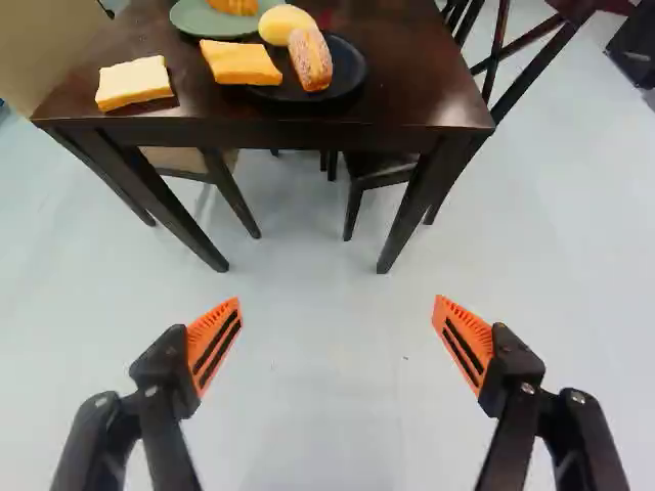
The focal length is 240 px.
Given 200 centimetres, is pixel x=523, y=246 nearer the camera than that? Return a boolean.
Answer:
true
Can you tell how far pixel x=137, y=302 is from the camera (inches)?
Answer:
37.5 inches
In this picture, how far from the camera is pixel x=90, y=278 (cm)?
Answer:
98.1 centimetres
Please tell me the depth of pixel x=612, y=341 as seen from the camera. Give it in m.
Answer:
0.978 metres
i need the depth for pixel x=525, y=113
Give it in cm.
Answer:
160.5 centimetres
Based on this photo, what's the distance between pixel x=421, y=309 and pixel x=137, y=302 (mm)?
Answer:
1136 millimetres
